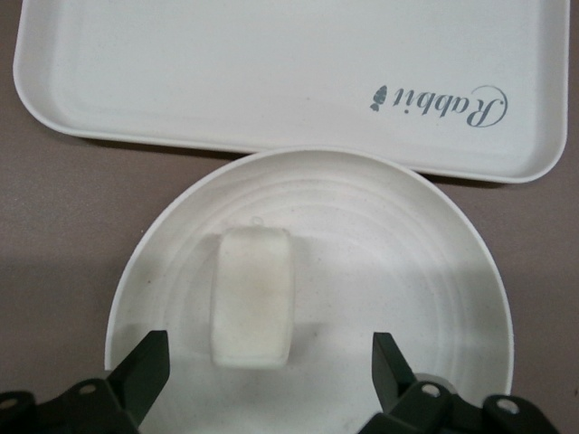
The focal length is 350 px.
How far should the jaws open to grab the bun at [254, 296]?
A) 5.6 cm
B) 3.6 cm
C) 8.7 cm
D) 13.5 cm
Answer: B
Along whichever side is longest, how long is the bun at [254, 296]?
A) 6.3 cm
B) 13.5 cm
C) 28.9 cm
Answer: A
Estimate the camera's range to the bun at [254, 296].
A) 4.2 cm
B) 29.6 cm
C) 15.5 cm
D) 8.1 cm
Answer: C
